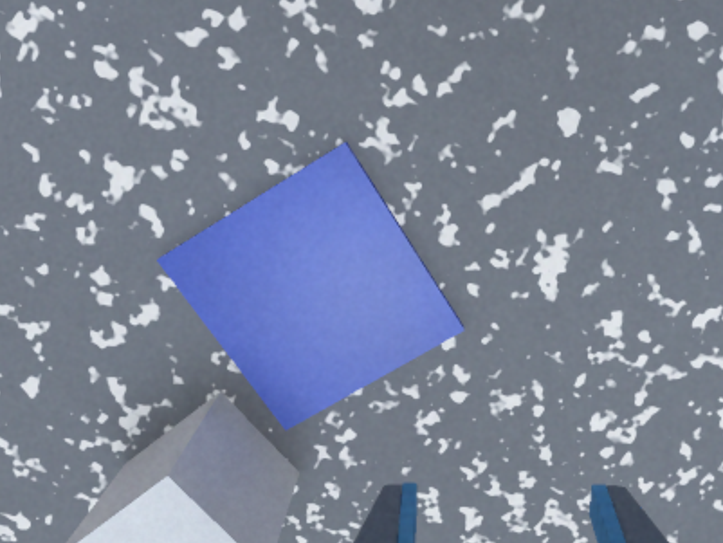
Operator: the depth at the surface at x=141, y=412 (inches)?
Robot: About 10.8 in
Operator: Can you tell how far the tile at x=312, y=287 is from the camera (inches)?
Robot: About 9.8 in
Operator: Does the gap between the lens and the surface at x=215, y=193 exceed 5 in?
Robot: Yes
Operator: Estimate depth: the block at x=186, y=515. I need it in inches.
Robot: About 8.7 in
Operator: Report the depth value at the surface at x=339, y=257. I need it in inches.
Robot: About 9.6 in
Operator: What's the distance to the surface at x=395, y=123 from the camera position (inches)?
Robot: About 9.2 in
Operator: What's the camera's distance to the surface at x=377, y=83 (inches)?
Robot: About 9.0 in
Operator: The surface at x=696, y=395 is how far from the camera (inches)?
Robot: About 9.9 in
